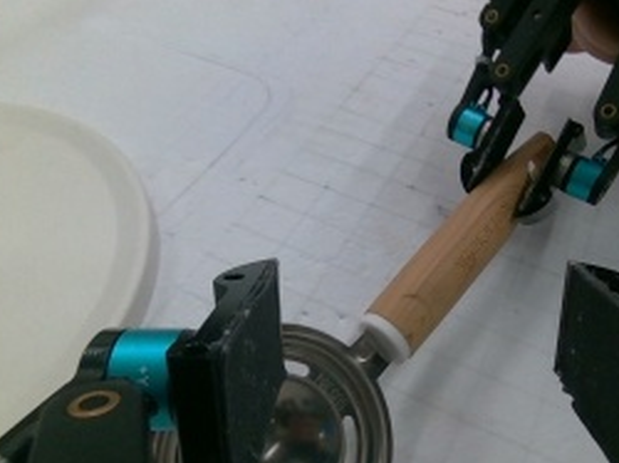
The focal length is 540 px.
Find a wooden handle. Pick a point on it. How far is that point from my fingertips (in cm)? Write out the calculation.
Where the fingertips would meet: at (414, 309), depth ≈ 11.4 cm
Wooden handle: at (422, 293), depth ≈ 17.1 cm
Ahead = object depth - fingertip depth = 17.1 - 11.4 = 5.7 cm
Right of the fingertips ≈ 0.7 cm
Down from the fingertips ≈ -0.1 cm
Distance = √(ahead² + right² + down²) = √(5.7² + 0.7² + (-0.1)²) = 5.7 cm
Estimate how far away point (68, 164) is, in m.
0.237
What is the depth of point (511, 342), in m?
0.204
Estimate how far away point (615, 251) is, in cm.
23.7
